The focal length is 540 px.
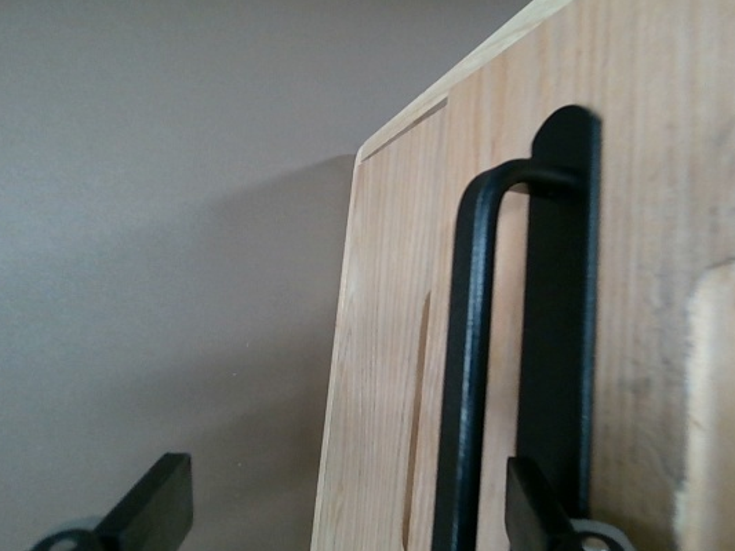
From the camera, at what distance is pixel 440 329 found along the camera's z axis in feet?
0.745

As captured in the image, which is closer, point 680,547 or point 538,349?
point 680,547

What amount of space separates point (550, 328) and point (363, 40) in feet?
1.074

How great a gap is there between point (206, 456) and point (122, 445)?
52 mm

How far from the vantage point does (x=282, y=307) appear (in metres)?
0.381

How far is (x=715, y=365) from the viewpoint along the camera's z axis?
0.111 m

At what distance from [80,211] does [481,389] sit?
0.983ft

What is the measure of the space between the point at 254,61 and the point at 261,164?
0.075 meters

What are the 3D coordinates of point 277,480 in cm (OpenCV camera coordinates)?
(-6.2, 14.2, 37.6)

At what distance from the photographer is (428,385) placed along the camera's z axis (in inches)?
9.29

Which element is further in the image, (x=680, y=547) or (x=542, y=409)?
(x=542, y=409)

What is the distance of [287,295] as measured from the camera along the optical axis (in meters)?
0.383

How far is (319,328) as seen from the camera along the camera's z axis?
390 mm

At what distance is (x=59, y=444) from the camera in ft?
1.081

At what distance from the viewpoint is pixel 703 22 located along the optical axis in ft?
0.390

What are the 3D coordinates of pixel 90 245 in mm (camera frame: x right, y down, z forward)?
(-174, -19, 339)

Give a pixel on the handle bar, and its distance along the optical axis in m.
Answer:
[470,343], 0.134 m

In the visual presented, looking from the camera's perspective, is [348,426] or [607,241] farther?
[348,426]
